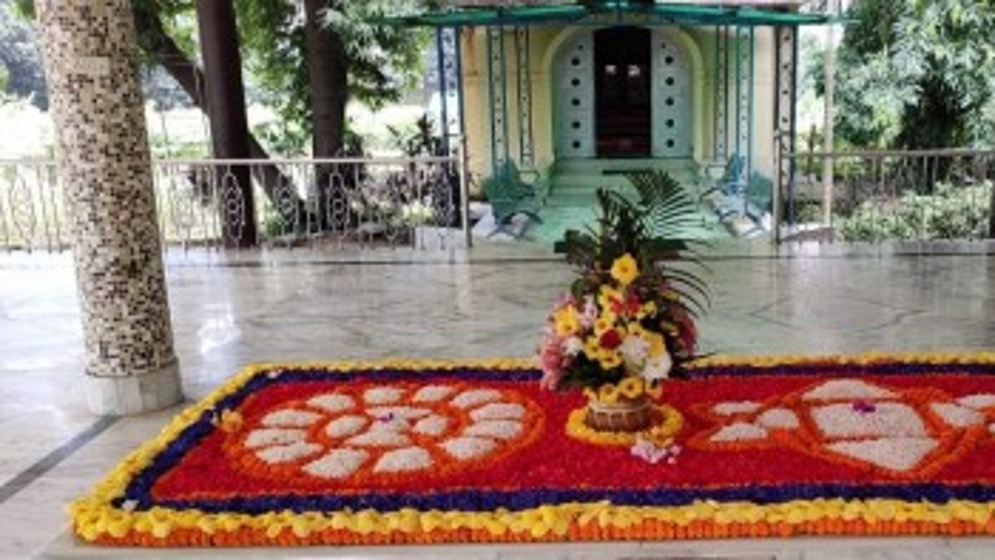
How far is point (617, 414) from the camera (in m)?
3.277
